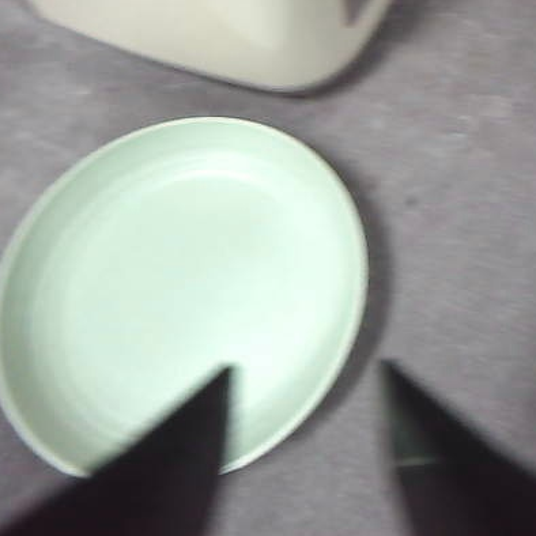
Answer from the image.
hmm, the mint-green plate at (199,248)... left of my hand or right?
left
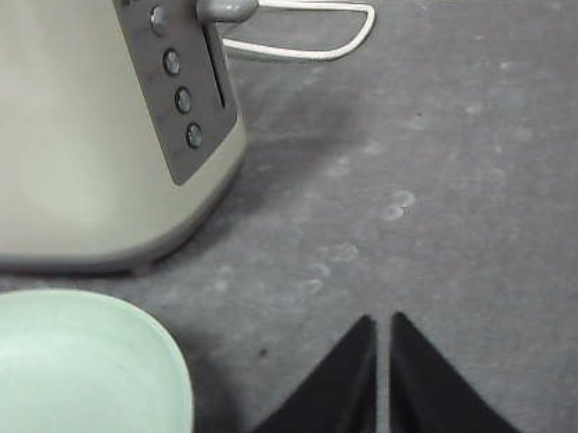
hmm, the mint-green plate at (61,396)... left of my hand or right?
left
